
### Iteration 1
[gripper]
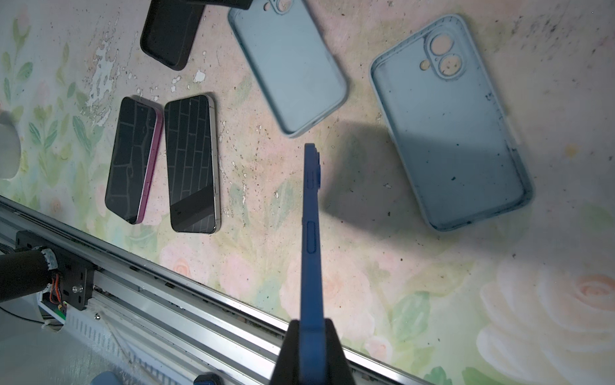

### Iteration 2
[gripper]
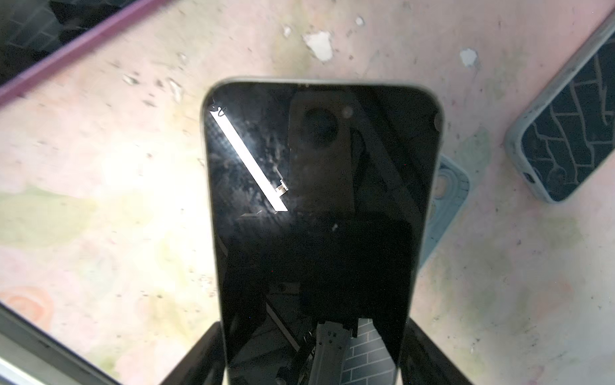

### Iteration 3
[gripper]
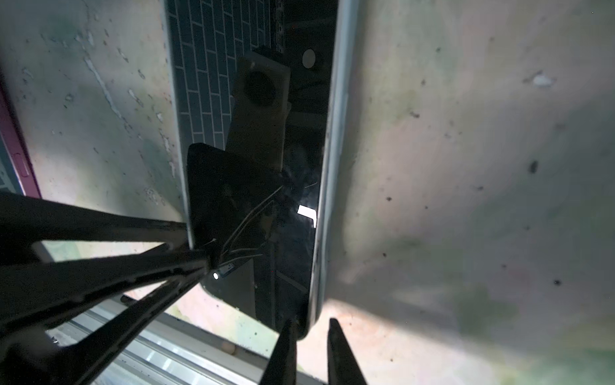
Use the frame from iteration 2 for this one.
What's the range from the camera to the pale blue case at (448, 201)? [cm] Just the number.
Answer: 16.4
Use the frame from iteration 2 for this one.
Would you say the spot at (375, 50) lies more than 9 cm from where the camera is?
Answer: Yes.
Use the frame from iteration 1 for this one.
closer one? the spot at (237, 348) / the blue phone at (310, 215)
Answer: blue phone at (310, 215)
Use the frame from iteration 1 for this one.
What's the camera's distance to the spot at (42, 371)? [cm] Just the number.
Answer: 38.4
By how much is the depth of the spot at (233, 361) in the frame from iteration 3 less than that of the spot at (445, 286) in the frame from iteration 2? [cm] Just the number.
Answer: 2.6
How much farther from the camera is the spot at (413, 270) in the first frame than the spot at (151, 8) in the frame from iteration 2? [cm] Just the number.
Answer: 8.6
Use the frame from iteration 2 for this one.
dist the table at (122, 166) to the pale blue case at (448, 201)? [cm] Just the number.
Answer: 20.8
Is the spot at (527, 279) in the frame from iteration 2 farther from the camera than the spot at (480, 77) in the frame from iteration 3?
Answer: Yes.
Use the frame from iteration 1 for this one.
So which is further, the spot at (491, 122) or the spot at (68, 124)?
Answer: spot at (68, 124)
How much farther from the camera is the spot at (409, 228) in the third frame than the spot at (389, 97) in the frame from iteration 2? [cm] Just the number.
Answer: 2.4
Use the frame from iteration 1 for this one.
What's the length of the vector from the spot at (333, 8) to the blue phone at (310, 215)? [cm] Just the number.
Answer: 20.8
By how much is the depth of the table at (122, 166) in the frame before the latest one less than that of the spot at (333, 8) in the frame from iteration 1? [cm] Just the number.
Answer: 9.5
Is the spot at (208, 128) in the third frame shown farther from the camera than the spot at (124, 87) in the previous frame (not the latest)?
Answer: No.
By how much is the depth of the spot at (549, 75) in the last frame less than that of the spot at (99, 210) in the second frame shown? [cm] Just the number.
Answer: 6.2
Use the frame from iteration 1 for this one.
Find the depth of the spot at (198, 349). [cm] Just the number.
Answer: 27.3
